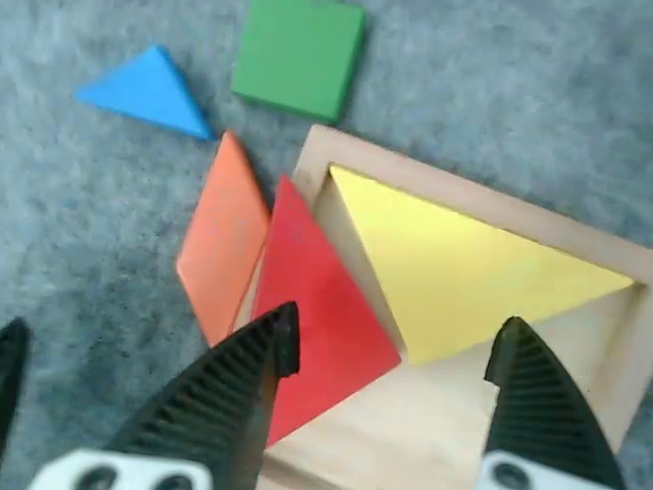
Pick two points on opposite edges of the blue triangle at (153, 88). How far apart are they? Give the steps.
Physical size ≈ 2.4 cm
Edges: (144, 120), (165, 50)
Size in pixels = sqrt((165 - 144)^2 + (120 - 50)^2) = 73 px
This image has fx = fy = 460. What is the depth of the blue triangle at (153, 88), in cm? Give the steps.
Depth = focal length * physical size / size in pixels = 460 * 2.4 / 73 = 15.1 cm
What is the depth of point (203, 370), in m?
0.099
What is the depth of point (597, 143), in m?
0.147
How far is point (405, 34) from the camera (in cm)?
15.3
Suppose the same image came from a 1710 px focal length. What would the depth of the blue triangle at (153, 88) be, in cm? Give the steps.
Depth = focal length * physical size / size in pixels = 1710 * 2.4 / 73 = 56.2 cm
